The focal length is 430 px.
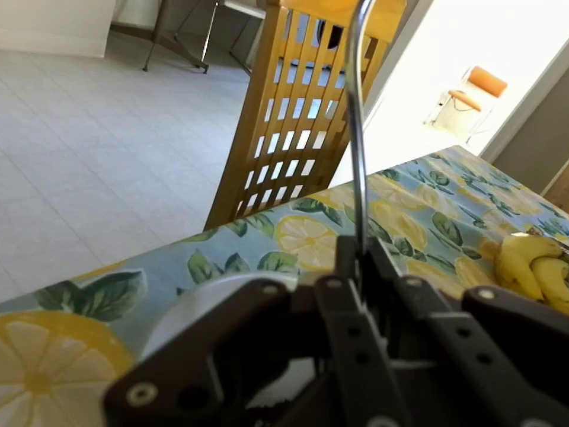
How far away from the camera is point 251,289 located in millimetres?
123

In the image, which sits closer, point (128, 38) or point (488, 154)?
point (488, 154)

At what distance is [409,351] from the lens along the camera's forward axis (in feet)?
0.385

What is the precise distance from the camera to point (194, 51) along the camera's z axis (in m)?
3.178

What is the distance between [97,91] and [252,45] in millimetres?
1786

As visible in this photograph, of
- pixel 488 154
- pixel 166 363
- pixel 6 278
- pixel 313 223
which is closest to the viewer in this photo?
pixel 166 363

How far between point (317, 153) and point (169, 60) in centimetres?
231.8

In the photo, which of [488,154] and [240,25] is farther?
[240,25]

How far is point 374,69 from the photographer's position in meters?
0.924

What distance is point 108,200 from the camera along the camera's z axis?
1.489 m

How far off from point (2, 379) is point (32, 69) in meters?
2.217

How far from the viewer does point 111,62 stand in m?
2.455

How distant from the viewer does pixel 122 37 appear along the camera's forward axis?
2.859 meters

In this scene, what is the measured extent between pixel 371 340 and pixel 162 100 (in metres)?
2.427

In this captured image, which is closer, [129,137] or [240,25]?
[129,137]

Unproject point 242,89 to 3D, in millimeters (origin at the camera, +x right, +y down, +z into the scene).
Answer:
(-292, -865, 3037)

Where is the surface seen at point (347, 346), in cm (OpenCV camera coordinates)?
(1.3, 2.8, 9.2)

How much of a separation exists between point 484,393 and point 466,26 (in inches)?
162.56

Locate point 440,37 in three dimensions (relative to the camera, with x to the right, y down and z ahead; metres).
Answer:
(1.163, -1.316, 3.258)

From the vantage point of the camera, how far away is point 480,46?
4.277m

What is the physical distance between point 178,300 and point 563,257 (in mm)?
485

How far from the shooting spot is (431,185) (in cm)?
64.9

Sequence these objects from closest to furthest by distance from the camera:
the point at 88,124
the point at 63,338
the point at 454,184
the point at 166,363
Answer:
1. the point at 166,363
2. the point at 63,338
3. the point at 454,184
4. the point at 88,124
